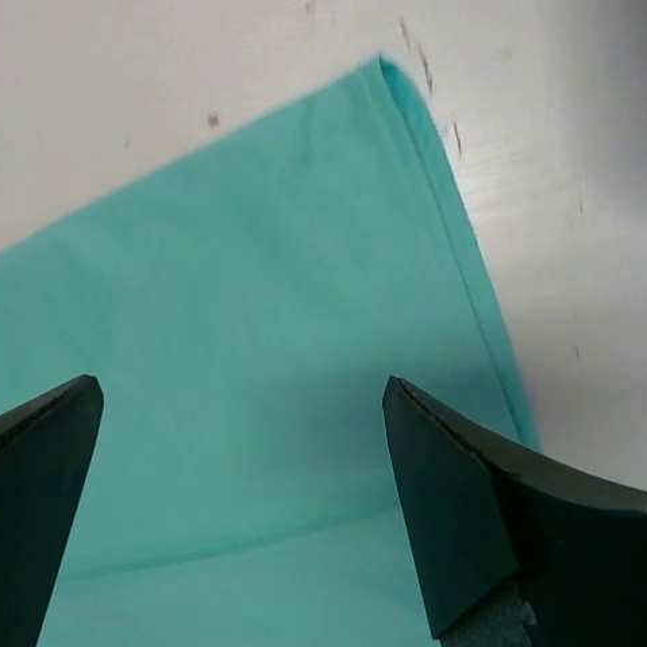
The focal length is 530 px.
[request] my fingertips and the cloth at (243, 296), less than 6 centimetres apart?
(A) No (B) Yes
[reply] A
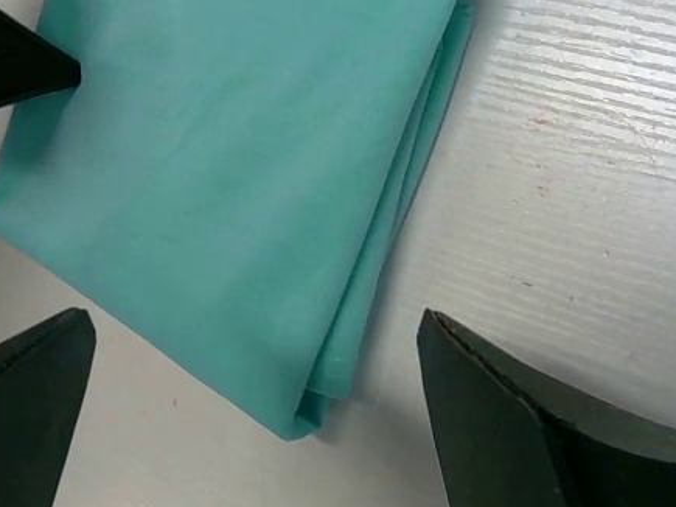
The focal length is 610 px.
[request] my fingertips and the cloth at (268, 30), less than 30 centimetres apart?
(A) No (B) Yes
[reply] B
